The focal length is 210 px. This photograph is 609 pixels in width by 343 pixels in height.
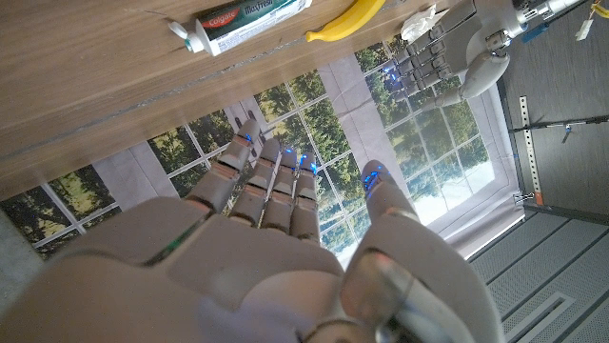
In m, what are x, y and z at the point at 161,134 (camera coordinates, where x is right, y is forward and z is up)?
(-0.427, 0.619, 0.118)

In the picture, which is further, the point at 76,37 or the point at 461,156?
the point at 461,156

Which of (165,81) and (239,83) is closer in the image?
(165,81)

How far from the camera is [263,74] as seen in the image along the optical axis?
0.525 metres

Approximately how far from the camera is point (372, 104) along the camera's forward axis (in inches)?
29.74

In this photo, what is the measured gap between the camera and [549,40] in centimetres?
131.2

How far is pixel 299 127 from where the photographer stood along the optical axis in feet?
2.314

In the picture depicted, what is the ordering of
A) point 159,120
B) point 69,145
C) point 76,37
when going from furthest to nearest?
point 159,120 → point 69,145 → point 76,37

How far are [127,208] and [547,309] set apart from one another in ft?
6.579

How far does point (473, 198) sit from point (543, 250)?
44.64 inches

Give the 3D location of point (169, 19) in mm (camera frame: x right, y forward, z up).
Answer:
(-148, 228, 157)

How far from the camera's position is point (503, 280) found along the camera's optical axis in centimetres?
136.4

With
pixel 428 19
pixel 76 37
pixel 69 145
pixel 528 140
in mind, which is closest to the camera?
pixel 76 37

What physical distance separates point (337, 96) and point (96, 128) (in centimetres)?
61.6

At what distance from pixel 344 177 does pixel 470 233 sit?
0.593 metres

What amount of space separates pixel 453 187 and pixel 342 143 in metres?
0.494

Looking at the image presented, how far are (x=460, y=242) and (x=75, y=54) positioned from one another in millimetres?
1137

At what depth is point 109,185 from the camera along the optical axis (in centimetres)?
60.4

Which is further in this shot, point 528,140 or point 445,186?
point 528,140

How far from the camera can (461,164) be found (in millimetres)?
848

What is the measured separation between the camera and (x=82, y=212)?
1.964 feet

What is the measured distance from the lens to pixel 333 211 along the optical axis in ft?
2.481

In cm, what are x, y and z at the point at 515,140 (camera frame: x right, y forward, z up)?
(162.3, 167.4, 27.6)
